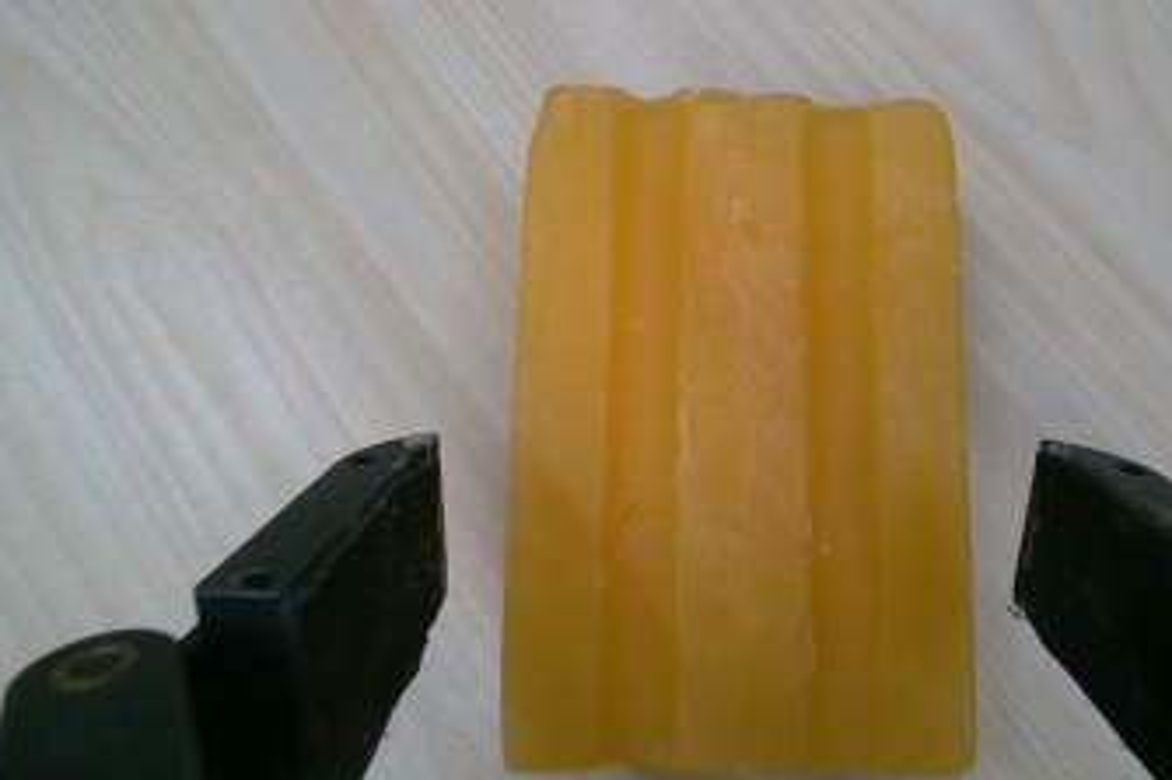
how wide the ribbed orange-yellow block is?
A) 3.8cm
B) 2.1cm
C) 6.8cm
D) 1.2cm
C)
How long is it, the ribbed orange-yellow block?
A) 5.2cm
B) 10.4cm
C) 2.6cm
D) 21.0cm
B)
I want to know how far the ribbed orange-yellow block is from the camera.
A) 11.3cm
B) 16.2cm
A)
